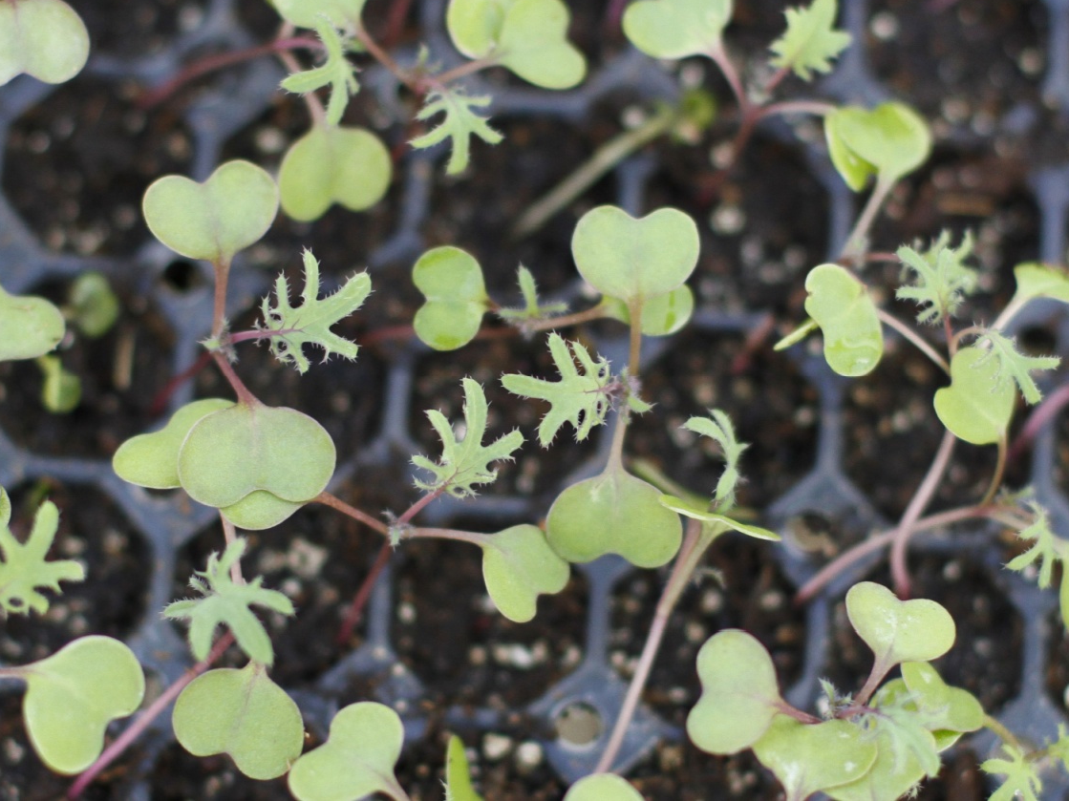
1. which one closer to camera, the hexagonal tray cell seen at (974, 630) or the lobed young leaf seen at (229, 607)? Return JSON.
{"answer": "lobed young leaf"}
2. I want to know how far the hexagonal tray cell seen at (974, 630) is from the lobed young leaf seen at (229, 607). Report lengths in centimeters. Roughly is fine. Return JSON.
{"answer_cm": 11}
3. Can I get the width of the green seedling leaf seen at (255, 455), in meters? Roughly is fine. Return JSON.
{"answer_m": 0.02}
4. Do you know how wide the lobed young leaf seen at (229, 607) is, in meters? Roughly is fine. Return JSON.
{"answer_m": 0.01}
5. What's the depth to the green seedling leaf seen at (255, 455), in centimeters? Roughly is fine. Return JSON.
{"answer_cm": 19}
